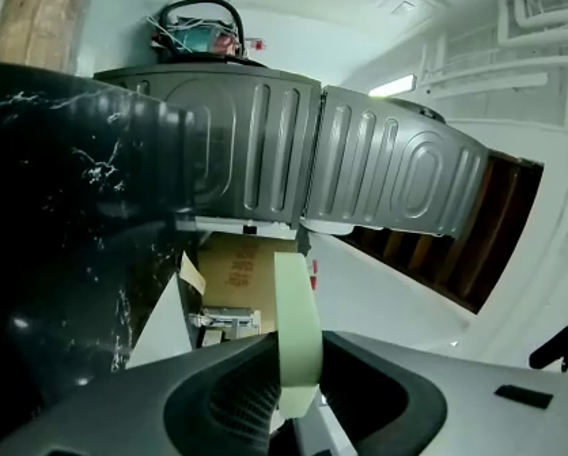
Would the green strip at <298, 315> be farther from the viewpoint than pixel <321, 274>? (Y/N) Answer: N
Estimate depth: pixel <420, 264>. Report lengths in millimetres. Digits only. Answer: 1792
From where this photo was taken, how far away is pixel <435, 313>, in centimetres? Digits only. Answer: 153.2
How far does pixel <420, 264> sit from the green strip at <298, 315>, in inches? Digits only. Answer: 86.5
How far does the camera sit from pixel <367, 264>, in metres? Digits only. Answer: 2.221
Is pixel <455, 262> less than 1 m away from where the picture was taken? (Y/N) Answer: N
